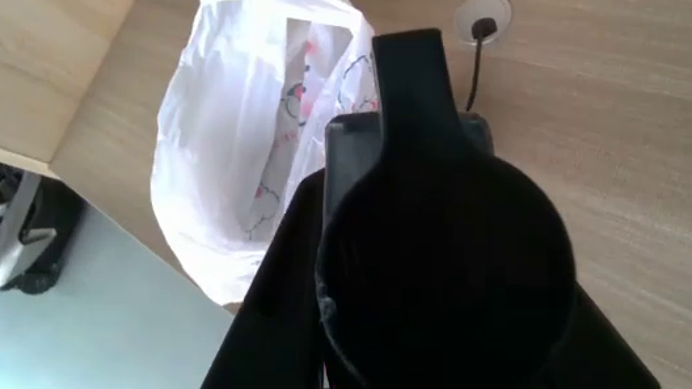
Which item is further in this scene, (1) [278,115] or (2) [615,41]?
(1) [278,115]

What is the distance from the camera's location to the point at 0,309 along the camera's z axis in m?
1.859

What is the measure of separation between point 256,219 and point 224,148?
0.093 metres

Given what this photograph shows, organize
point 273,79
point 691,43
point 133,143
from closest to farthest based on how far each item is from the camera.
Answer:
point 691,43 → point 273,79 → point 133,143

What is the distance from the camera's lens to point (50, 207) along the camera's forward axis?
165.9cm

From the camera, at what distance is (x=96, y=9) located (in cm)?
67.9

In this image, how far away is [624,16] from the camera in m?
0.376

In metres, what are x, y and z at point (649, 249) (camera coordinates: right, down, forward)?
(0.234, 0.042, 0.319)

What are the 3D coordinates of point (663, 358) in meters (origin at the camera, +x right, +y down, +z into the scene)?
(0.229, 0.118, 0.296)

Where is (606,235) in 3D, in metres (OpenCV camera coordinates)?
(0.209, 0.032, 0.334)

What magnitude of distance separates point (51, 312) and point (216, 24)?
1.747 metres

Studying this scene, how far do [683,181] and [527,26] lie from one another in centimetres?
19.8

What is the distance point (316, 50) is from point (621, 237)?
1.146 feet

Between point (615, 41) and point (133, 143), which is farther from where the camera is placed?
point (133, 143)

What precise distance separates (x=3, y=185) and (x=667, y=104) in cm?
212.0

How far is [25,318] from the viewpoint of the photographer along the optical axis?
177.4 cm

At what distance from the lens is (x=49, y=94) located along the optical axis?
2.218 feet

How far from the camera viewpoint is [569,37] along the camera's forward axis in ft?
1.288

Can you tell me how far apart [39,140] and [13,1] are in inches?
7.99

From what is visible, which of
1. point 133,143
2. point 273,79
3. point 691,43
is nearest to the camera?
point 691,43

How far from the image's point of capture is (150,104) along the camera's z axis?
63.3 cm

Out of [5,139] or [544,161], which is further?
[5,139]

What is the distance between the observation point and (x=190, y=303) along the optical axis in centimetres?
143.2
